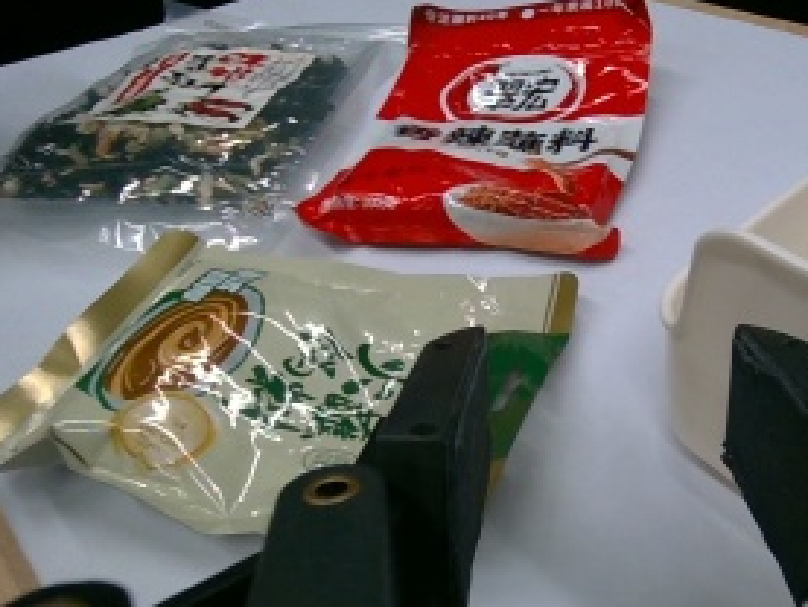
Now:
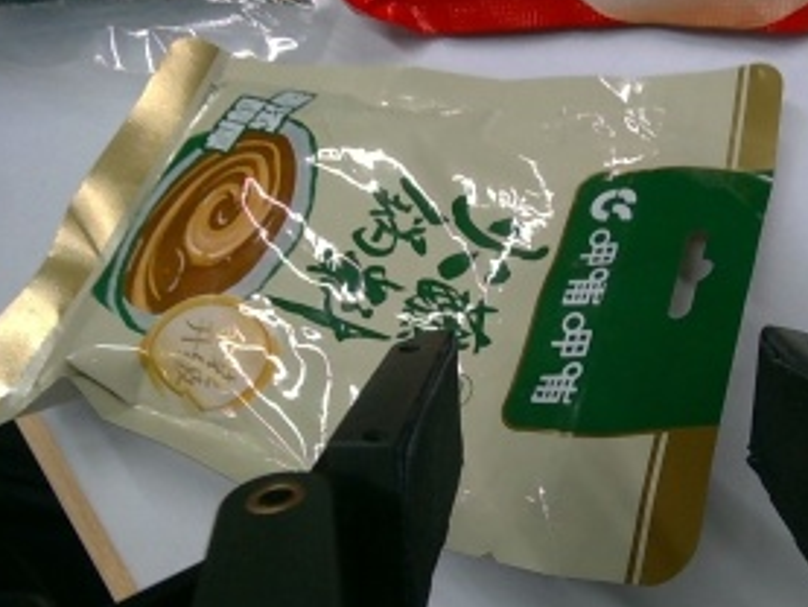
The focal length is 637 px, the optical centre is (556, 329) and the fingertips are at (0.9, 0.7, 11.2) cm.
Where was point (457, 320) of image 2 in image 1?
[351, 420]
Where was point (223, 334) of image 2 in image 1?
[176, 418]
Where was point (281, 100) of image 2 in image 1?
[242, 274]
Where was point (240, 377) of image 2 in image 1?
[184, 448]
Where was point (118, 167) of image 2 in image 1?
[110, 306]
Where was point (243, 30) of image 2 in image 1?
[219, 230]
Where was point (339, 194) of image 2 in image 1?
[277, 336]
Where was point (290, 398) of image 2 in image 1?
[221, 464]
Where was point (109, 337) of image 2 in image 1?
[86, 414]
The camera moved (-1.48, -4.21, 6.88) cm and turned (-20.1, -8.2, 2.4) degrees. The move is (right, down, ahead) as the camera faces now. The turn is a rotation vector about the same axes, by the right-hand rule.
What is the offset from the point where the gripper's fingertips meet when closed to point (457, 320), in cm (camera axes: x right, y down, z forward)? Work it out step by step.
In image 1: (351, 420)
Lens distortion: small
With the camera's turn undone = (351, 420) rotated by (20.1, 8.2, -2.4) degrees = (446, 201)
Shift in y = 201 - 320 = -119 px
Pixels from centre = 201 - 329 = -128 px
Depth = (focal length * move down - pixels from centre * move ahead) / shift = (637 * (-4.21) - (-128) * 6.88) / (-119) = (-2681.77 - (-880.64)) / (-119) = -1801.13 / (-119) = 15.1 cm
Right of the camera = (x - centre x) * depth / focal length = (457 - 556) * 15.1 / 637 = -2.3 cm
Down from the camera = (y - centre y) * depth / focal length = (320 - 329) * 15.1 / 637 = -0.2 cm
From the fingertips = (right, down, depth) - fingertips = (-2.3, -0.2, 15.1) - (0.9, 0.7, 11.2) = (-3.2, -0.9, 3.9) cm
Between the fingers? no
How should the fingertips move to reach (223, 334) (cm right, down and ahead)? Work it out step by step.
In image 1: (176, 418)
Lens distortion: small
With the camera's turn undone = (176, 418) rotated by (20.1, 8.2, -2.4) degrees = (288, 207)
Shift in y = 207 - 334 = -127 px
Pixels from centre = 207 - 329 = -122 px
Depth = (focal length * move down - pixels from centre * move ahead) / shift = (637 * (-4.21) - (-122) * 6.88) / (-127) = (-2681.77 - (-839.36)) / (-127) = -1842.41 / (-127) = 14.5 cm
Right of the camera = (x - centre x) * depth / focal length = (223 - 556) * 14.5 / 637 = -7.6 cm
Down from the camera = (y - centre y) * depth / focal length = (334 - 329) * 14.5 / 637 = 0.1 cm
From the fingertips = (right, down, depth) - fingertips = (-7.6, 0.1, 14.5) - (0.9, 0.7, 11.2) = (-8.5, -0.6, 3.3) cm
Between the fingers? no
